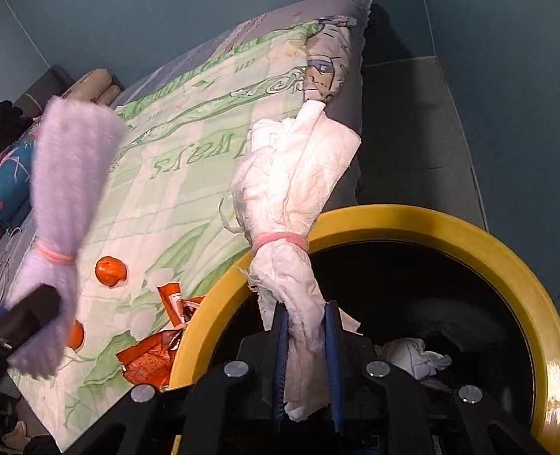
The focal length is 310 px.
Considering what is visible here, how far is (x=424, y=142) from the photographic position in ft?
3.194

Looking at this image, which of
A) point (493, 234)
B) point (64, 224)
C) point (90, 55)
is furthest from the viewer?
point (90, 55)

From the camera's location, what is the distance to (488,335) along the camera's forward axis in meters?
0.184

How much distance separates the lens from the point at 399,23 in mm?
1214

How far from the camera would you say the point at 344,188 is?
0.518 m

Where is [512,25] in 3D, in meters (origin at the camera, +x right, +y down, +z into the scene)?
(0.318, -0.293, 0.263)

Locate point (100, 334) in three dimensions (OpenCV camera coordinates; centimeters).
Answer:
(-27.7, 15.9, 38.7)

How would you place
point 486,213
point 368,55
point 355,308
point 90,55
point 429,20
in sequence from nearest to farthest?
point 355,308 → point 486,213 → point 429,20 → point 368,55 → point 90,55

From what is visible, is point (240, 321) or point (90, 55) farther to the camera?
point (90, 55)

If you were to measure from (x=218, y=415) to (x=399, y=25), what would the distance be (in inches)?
66.78

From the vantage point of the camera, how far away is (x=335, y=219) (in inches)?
9.12

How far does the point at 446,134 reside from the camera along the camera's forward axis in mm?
946

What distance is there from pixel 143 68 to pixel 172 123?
5.010 feet

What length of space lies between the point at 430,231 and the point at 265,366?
0.523ft

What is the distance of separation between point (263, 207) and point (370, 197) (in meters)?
0.856

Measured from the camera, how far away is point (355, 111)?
0.652 m

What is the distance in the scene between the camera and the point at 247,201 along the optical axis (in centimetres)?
14.1

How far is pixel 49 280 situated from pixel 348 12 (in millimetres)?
1225

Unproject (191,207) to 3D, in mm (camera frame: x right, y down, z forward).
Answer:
(-138, -32, 460)

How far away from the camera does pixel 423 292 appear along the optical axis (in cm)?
23.5

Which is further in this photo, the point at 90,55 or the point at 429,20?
the point at 90,55

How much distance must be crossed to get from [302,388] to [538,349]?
0.460 feet

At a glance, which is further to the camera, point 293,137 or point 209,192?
point 209,192
